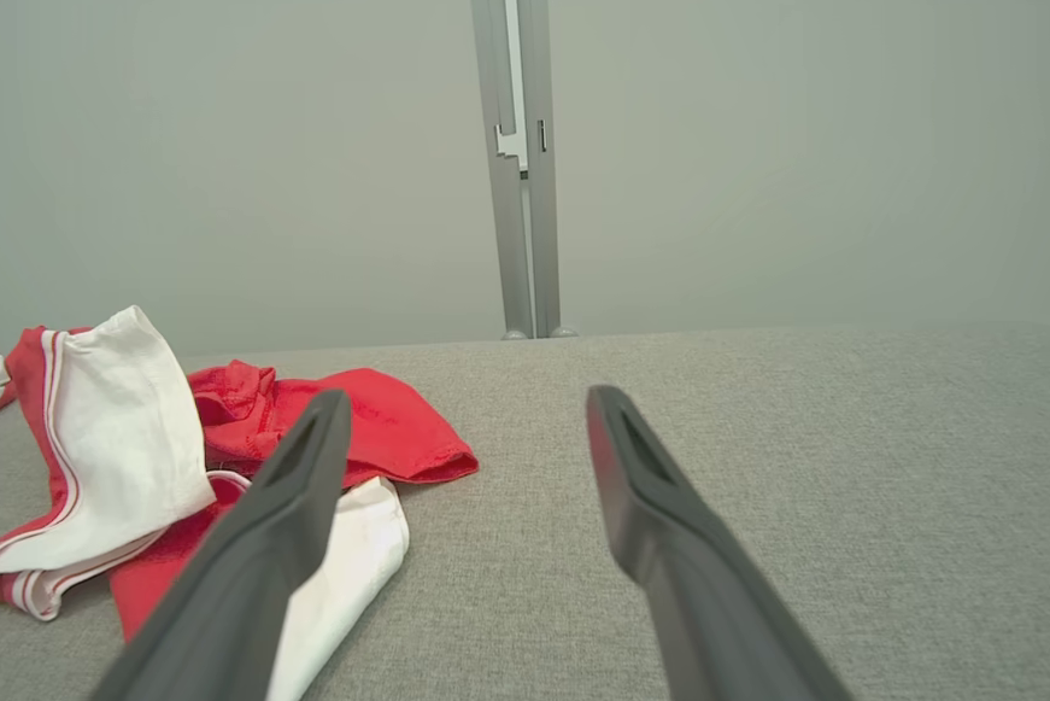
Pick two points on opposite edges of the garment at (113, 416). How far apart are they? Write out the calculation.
Physical size ≈ 14.3 cm
Edges: (73, 585), (139, 310)
Size in pixels = √((139 − 73)² + (585 − 310)²) = 283 px
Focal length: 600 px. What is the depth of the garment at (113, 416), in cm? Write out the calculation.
Distance = focal length × physical size / size in pixels = 600 × 14.3 / 283 = 30.3 cm
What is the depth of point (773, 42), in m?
0.616
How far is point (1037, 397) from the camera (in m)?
0.338
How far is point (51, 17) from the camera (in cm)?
71.7
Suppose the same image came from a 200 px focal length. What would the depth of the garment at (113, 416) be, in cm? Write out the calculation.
Distance = focal length × physical size / size in pixels = 200 × 14.3 / 283 = 10.1 cm
